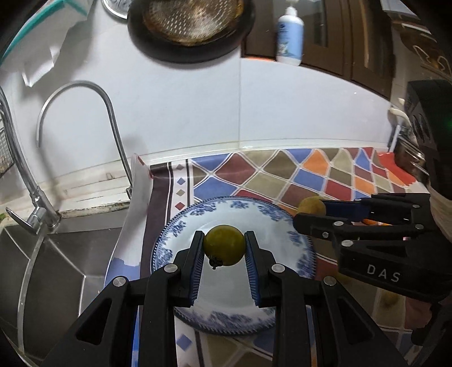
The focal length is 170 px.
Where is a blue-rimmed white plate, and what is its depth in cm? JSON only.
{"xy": [223, 308], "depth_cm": 16.1}
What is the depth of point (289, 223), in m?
0.252
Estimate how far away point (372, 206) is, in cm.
10.9
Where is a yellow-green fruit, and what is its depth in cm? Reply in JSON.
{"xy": [223, 245], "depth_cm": 10.5}
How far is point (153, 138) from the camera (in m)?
0.328
